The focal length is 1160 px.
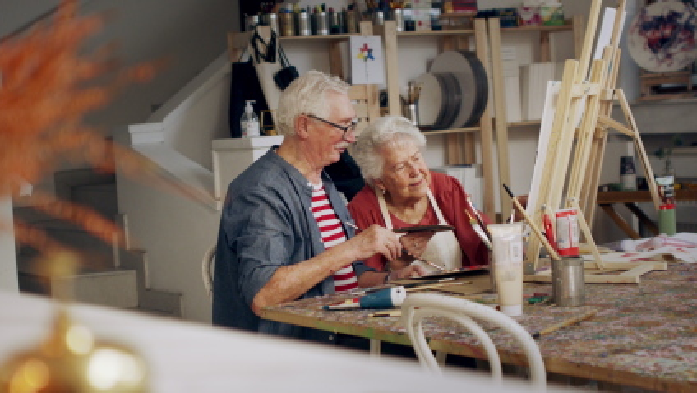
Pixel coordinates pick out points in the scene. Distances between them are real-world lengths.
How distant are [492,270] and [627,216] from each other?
5.30 meters

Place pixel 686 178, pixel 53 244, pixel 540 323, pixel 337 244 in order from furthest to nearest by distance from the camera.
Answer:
1. pixel 686 178
2. pixel 337 244
3. pixel 540 323
4. pixel 53 244

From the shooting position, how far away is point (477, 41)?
24.9 feet

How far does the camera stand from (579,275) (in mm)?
2740

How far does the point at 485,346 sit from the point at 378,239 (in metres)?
0.93

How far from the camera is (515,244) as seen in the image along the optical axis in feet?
8.99

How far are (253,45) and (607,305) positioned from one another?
4422 mm

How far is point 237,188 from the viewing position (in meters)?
3.38

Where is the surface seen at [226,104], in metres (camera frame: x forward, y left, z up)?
(7.22, 0.76, 0.57)

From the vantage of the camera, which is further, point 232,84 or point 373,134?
point 232,84

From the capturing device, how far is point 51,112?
2.12ft

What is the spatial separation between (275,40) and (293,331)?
12.6 ft

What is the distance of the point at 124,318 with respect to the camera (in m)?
0.92

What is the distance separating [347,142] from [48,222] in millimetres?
4787

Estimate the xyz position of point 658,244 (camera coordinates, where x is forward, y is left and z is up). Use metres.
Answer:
(3.67, -0.98, -0.15)

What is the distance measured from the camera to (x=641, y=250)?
3.63 m

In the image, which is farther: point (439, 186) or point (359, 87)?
point (359, 87)

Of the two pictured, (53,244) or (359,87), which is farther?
(359,87)

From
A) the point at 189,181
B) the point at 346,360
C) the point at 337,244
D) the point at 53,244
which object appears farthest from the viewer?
the point at 189,181

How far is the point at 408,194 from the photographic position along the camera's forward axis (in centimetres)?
390

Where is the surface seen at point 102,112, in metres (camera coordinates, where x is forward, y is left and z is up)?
(8.75, 1.85, 0.63)

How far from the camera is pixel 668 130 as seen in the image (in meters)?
7.66

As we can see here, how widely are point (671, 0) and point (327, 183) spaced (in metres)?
4.75
